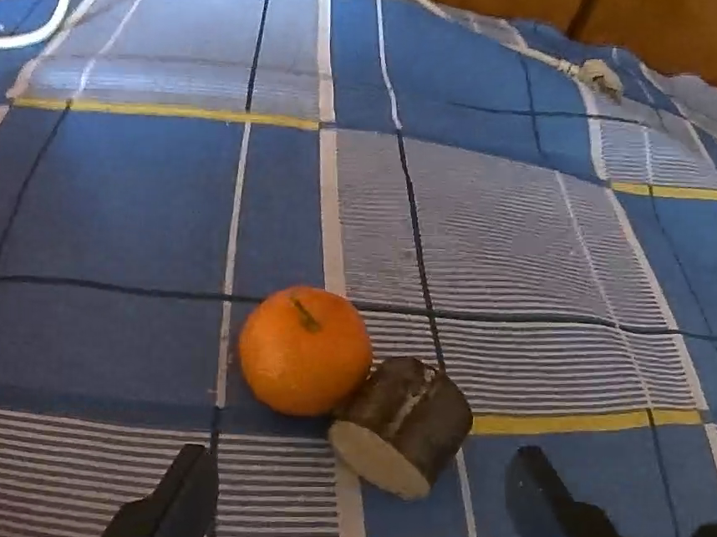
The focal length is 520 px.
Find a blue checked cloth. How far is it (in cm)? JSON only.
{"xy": [637, 288], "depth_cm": 23.8}
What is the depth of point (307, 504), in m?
0.145
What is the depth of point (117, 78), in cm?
23.3
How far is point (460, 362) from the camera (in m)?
0.188
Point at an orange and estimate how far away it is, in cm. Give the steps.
Pixel: (307, 341)
Edges: (253, 391), (355, 307)
Size in the image = √((355 - 253)² + (391 - 307)²) = 132 px
Actual size ≈ 3.8 cm
Distance from the camera = focal length · actual size / size in the image = 520 · 3.8 / 132 = 15.0 cm
